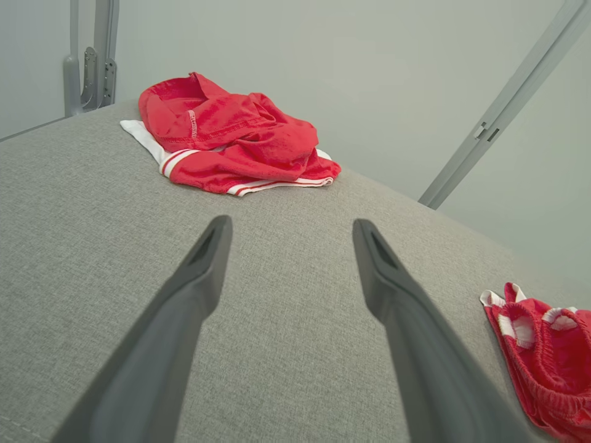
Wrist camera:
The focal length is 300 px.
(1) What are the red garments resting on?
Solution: They are lying on a flat grey surface.
(2) How far is the garment near (271, 147) from me, looking through this camera, in centimeters? No need to be exact.
Solution: Around 34 cm
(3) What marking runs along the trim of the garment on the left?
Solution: Red and white stripes
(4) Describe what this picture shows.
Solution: Two dark gripper fingers reach over a grey surface with two crumpled red and white garments on it, in front of pale panels with metal fittings.
(5) how far is pixel (220, 340) from the garment near (271, 147) in real life
Use centimeters. No need to be exact.
Solution: Around 21 cm
(6) which one is more distant pixel (406, 234) or pixel (436, 120)
Solution: Pixel (436, 120)
